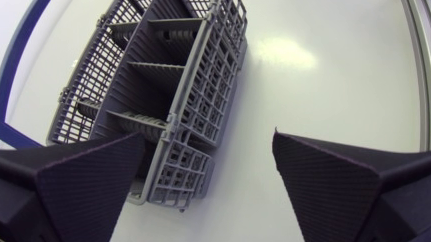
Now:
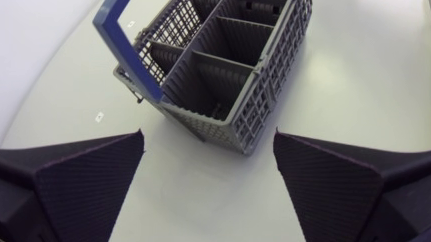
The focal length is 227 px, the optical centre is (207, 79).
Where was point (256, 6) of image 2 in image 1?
[174, 34]
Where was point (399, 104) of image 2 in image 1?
[370, 108]
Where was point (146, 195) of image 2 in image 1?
out of view
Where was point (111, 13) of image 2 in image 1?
out of view
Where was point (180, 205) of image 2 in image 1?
out of view
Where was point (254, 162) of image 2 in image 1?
[210, 204]
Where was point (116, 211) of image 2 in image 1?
on the gripper
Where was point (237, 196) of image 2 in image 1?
[200, 240]
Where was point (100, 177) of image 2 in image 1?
on the gripper
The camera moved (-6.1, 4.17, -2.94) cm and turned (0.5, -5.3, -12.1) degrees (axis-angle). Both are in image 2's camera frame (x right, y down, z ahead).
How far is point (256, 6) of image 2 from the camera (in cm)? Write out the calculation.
Match in image 1: (174, 34)
Lens distortion: small
Without the rotation = (174, 34) rotated by (-0.5, 5.3, 12.1) degrees = (205, 33)
Parallax in x = 205 - 256 = -51 px
Pixels from centre = 205 - 207 = -2 px
Depth = (focal length * move right - pixels from centre * move ahead) / parallax = (227 * (-6.1) - (-2) * (-2.94)) / (-51) = (-1384.7 - 5.88) / (-51) = -1390.58 / (-51) = 27.3 cm
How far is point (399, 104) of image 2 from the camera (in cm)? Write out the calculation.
Match in image 1: (370, 108)
Lens distortion: too large to triangulate
Depth by eye ~ 21.6 cm
